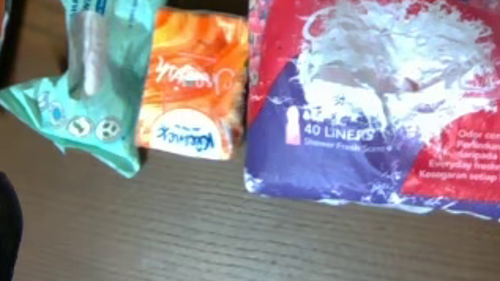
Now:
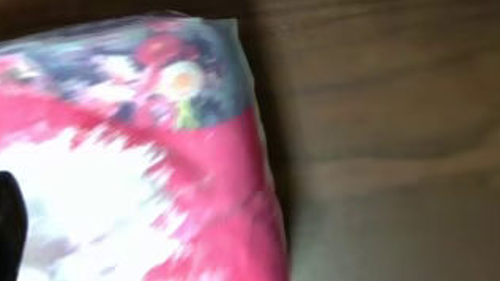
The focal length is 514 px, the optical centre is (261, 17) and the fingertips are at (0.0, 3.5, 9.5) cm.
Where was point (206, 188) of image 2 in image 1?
out of view
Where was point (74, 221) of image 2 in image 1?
[407, 66]
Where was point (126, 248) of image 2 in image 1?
[446, 96]
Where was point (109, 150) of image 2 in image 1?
[447, 19]
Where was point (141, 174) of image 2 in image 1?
[472, 41]
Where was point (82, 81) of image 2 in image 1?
out of view
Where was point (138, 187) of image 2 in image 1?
[466, 50]
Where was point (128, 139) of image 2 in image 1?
[462, 14]
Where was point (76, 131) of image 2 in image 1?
[419, 0]
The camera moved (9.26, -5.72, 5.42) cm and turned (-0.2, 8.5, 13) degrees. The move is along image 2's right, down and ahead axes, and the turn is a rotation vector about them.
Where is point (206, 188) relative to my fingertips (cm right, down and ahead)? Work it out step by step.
In image 1: out of view, so can't triangulate
Depth by eye ≈ 16.7 cm
Right of the camera = (x − centre x) × depth / focal length = (206 − 261) × 16.7 / 514 = -1.8 cm
Down from the camera = (y − centre y) × depth / focal length = (188 − 17) × 16.7 / 514 = 5.6 cm
From the fingertips = (right, down, depth) − fingertips = (-1.8, 5.6, 16.7) − (0.0, 3.5, 9.5) = (-1.8, 2.1, 7.2) cm
Between the fingers? no
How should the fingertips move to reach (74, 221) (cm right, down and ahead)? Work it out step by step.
In image 1: (407, 66)
Lens distortion: small
Corrected for the turn = (407, 66) rotated by (0.2, -8.5, -13) degrees = (335, 38)
Parallax in x = 335 − 74 = 261 px
Pixels from centre = 335 − 261 = 74 px
Depth = (focal length × move right − pixels from centre × move ahead) / parallax = (514 × 9.26 − 74 × 5.42) / 261 = (4759.64 − 401.08) / 261 = 4358.56 / 261 = 16.7 cm
Right of the camera = (x − centre x) × depth / focal length = (74 − 261) × 16.7 / 514 = -6.1 cm
Down from the camera = (y − centre y) × depth / focal length = (221 − 17) × 16.7 / 514 = 6.6 cm
From the fingertips = (right, down, depth) − fingertips = (-6.1, 6.6, 16.7) − (0.0, 3.5, 9.5) = (-6.1, 3.1, 7.2) cm
Between the fingers? no
